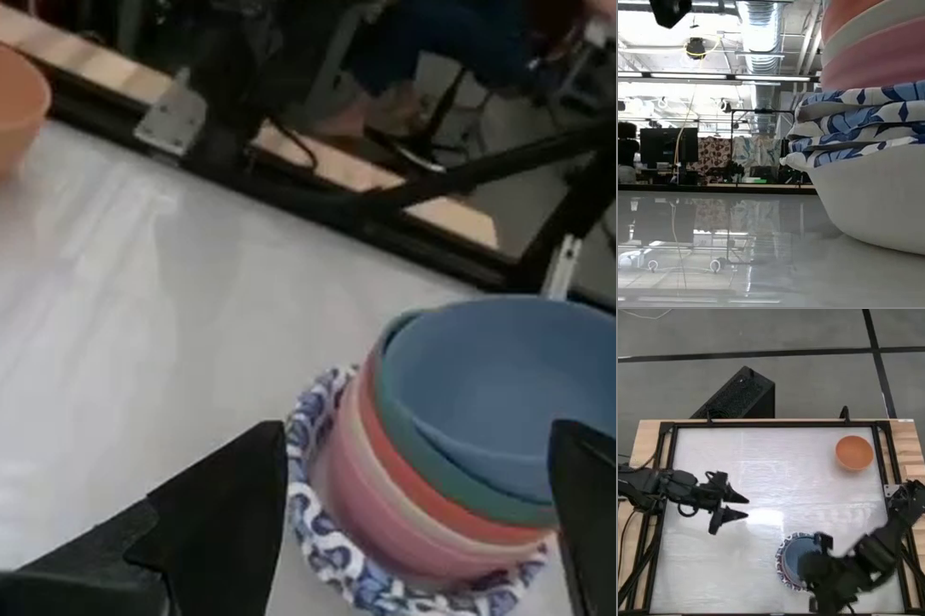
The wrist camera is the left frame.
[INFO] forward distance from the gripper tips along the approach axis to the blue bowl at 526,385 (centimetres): 26.7
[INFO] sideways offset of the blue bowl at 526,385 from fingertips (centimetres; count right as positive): 9.6
